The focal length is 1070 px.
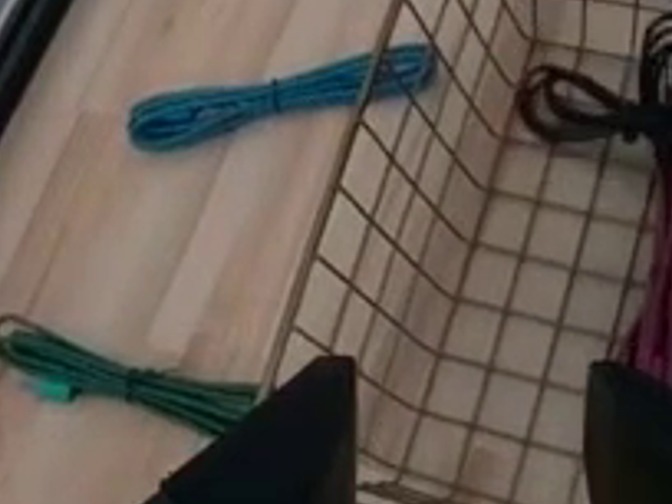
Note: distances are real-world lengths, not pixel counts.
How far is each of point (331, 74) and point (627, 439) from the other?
18.92 inches

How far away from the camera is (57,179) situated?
1.917 feet

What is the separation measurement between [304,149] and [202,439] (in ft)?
0.51

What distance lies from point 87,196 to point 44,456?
0.14 meters

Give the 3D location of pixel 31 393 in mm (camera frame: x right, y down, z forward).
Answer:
(-153, 71, 546)

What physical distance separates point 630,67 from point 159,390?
28.3 cm

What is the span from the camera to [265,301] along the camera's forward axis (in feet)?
1.75

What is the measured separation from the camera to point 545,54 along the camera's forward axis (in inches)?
21.40

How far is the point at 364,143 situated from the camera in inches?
21.66

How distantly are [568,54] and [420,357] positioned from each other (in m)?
0.17

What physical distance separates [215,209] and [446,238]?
122mm

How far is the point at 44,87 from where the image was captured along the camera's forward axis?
0.61m

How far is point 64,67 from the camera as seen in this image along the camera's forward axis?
1.995ft

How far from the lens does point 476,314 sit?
1.664 feet

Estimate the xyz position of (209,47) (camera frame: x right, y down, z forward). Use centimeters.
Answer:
(-6.9, -11.3, 59.1)

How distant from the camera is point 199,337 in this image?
535 millimetres

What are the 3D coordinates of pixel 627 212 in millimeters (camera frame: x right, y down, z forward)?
(140, -19, 506)

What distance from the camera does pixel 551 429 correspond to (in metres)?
0.48
